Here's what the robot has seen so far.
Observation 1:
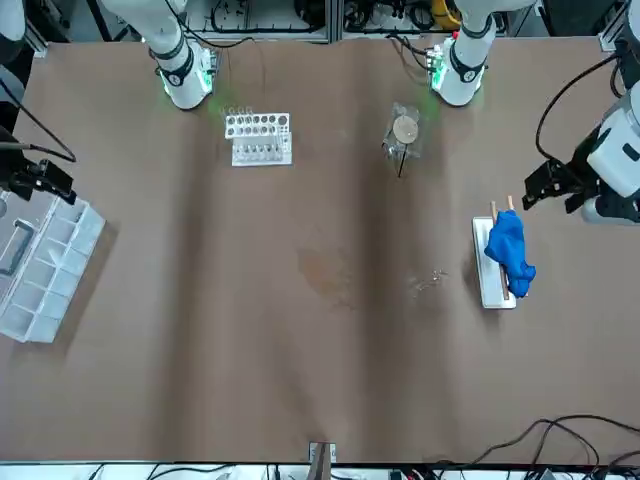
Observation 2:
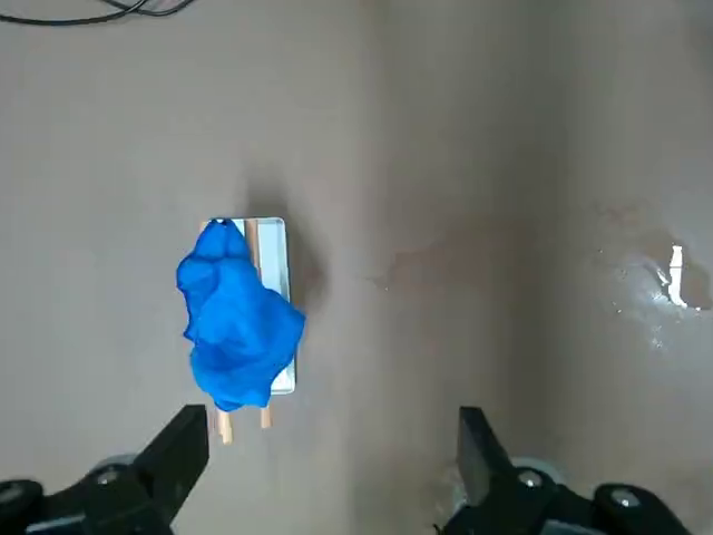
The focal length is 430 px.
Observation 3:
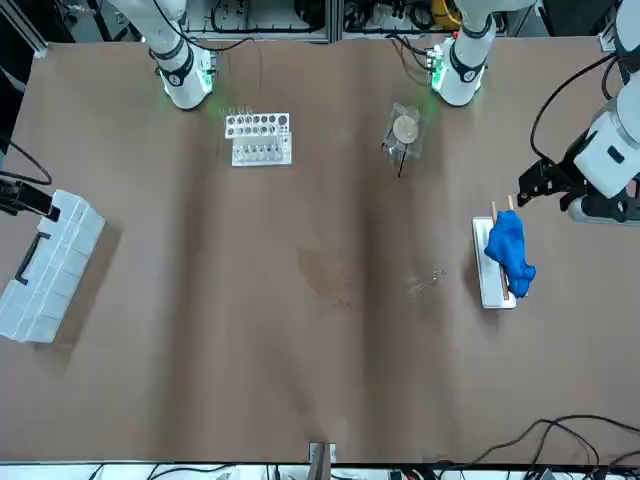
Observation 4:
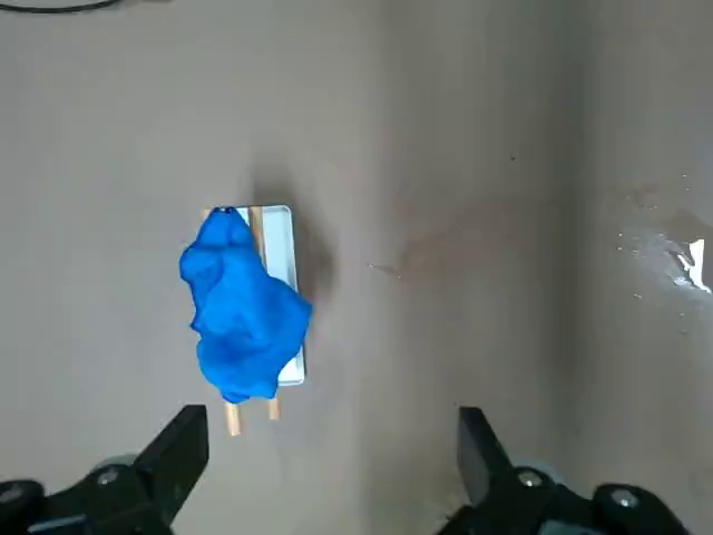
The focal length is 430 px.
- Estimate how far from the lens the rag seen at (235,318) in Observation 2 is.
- The estimated depth of the rag seen at (235,318) in Observation 2 from the camera is 0.425 m.
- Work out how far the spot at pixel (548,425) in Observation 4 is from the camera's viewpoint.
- Looking through the camera, the spot at pixel (548,425) in Observation 4 is about 0.619 m away.
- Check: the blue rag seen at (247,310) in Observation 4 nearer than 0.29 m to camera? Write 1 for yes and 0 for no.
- 0
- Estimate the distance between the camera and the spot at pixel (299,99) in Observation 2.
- The distance between the camera and the spot at pixel (299,99) in Observation 2 comes out to 0.551 m.
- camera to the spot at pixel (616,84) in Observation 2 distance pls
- The photo places the spot at pixel (616,84) in Observation 2 at a depth of 0.574 m.
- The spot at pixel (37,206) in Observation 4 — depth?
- The camera is separated from the spot at pixel (37,206) in Observation 4 by 0.546 m.
